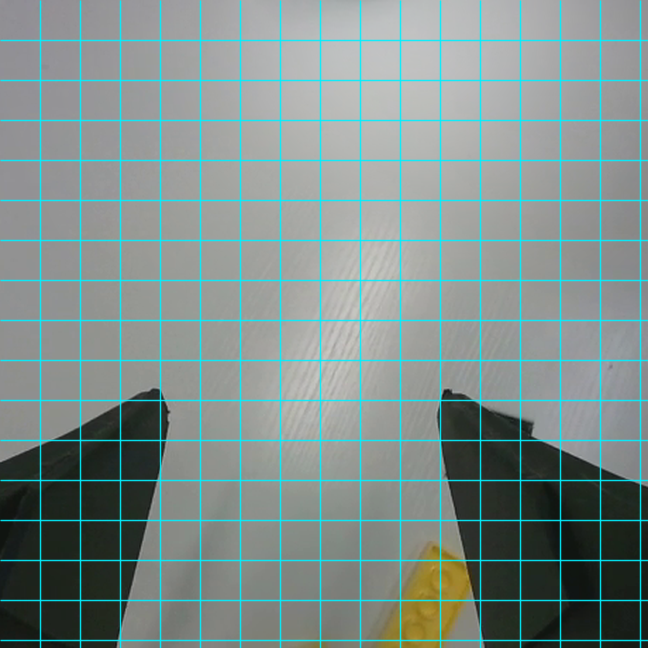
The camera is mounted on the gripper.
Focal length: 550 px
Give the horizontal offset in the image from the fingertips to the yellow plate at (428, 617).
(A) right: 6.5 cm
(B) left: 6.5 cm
A
